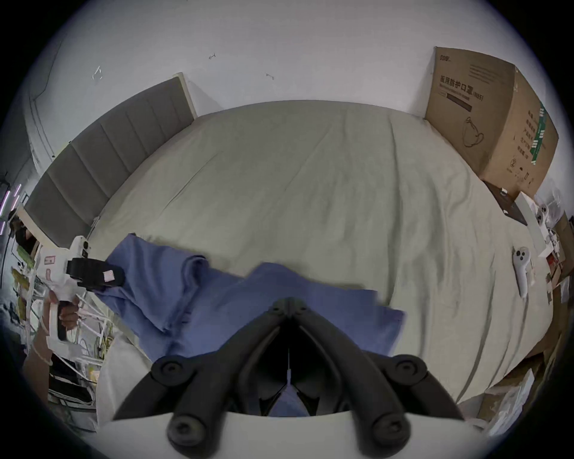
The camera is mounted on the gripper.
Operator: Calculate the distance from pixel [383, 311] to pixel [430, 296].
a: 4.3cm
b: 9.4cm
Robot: b: 9.4cm
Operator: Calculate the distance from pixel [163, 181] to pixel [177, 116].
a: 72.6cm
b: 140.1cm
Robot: a: 72.6cm
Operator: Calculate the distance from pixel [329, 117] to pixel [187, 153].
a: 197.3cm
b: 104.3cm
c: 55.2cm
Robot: c: 55.2cm
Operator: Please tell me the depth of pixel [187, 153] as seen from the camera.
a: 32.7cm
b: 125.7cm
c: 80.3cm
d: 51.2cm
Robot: d: 51.2cm
